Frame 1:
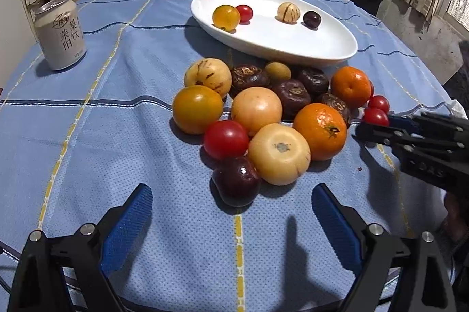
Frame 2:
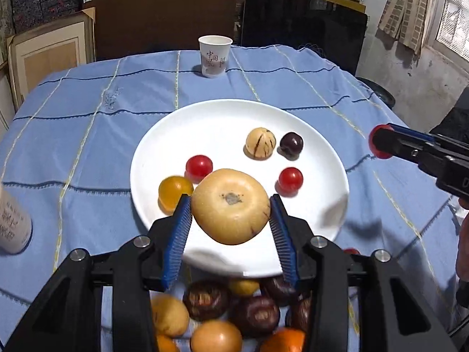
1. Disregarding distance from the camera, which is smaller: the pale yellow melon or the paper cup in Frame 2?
The pale yellow melon.
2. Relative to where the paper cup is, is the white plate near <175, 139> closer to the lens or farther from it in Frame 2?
Closer.
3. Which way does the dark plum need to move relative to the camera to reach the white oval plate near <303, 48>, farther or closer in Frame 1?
Farther.
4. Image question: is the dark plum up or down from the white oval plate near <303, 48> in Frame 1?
Down.
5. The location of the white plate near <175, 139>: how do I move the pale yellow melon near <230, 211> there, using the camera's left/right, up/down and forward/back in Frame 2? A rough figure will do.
Left: 73 millimeters / up: 41 millimeters / forward: 186 millimeters.
